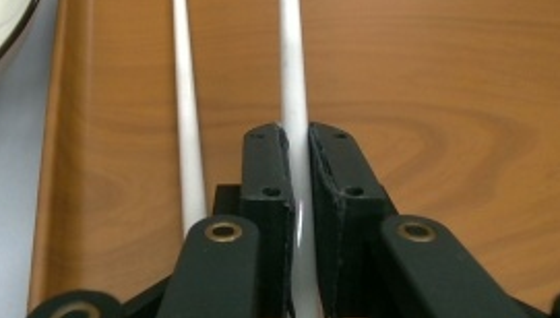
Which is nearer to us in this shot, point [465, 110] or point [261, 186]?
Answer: point [261, 186]
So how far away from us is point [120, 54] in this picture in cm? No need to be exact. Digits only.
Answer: 14
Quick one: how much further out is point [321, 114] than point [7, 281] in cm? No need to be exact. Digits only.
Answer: 5
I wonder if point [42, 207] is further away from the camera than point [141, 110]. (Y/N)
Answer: N
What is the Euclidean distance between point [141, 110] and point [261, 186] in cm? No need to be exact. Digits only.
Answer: 7
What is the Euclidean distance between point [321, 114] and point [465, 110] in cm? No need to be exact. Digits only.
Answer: 5
